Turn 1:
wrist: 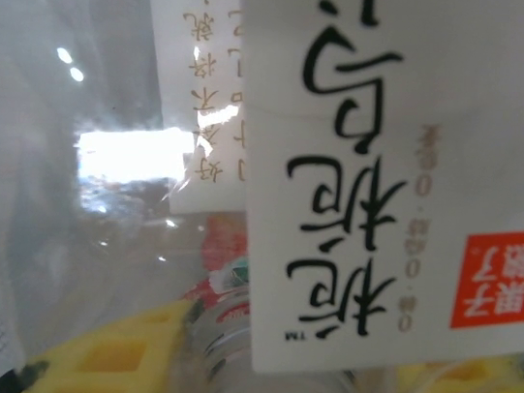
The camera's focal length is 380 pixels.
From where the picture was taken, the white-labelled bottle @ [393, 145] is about seven centimetres away.
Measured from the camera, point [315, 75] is seven centimetres away.
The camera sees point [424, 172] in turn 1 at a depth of eight centimetres.
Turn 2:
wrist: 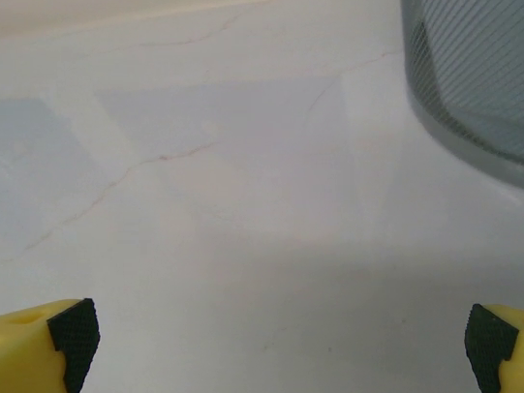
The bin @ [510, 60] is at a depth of fifteen centimetres.
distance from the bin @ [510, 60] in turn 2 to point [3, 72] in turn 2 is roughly fifty-four centimetres
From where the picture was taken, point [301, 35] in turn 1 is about seven centimetres away.
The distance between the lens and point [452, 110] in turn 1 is seven centimetres.
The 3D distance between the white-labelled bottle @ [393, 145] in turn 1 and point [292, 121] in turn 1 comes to two centimetres.
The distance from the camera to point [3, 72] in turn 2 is forty-seven centimetres.
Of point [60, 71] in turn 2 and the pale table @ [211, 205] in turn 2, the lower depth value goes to the pale table @ [211, 205] in turn 2.
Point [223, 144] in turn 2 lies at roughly twenty-seven centimetres from the camera.
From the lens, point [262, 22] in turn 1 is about seven centimetres away.
